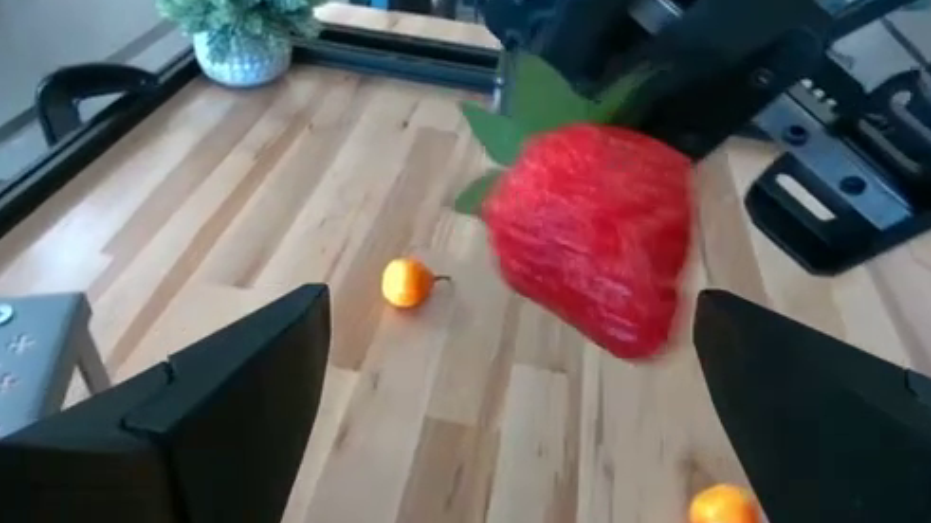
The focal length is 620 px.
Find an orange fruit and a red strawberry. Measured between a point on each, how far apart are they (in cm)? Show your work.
Orange fruit: pixel (410, 279), depth ≈ 40.1 cm
Red strawberry: pixel (588, 205), depth ≈ 8.0 cm
Offset in the image plane ≈ 6.4 cm
Depth offset = 40.1 - 8.0 = 32.1 cm
Total distance = √(offset in the image plane² + depth offset²) = √(6.4² + 32.1²) = 32.7 cm
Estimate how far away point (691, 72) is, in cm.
13.7
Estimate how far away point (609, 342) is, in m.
0.080
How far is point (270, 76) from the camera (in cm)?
61.7
